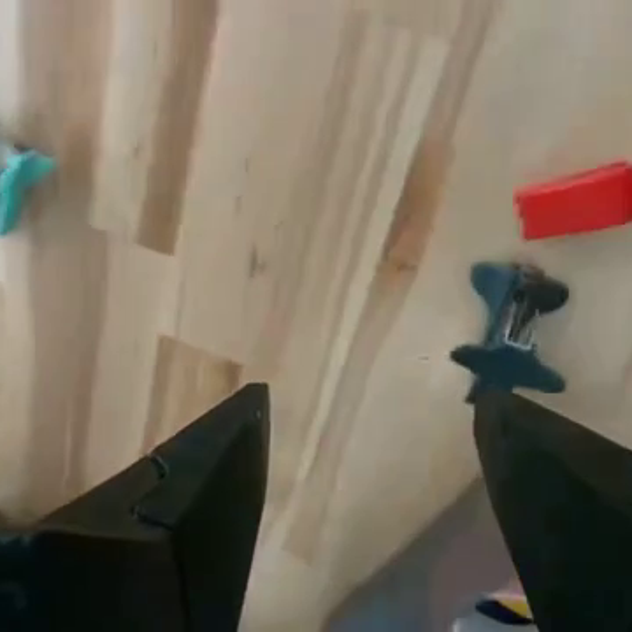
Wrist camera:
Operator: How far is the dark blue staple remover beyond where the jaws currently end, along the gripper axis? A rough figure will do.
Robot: 114 mm.
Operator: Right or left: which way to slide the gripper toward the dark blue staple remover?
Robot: Right.
